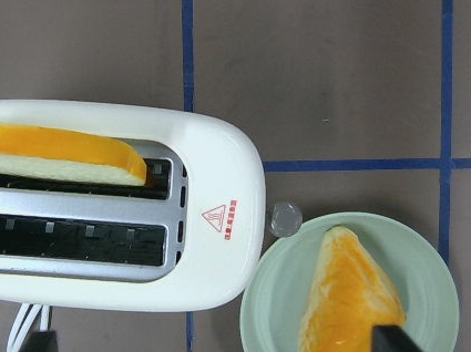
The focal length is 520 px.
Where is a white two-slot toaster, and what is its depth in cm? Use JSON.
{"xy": [172, 244], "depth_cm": 32.5}
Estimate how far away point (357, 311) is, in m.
0.44
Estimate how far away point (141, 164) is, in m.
0.30
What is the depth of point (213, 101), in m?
0.48
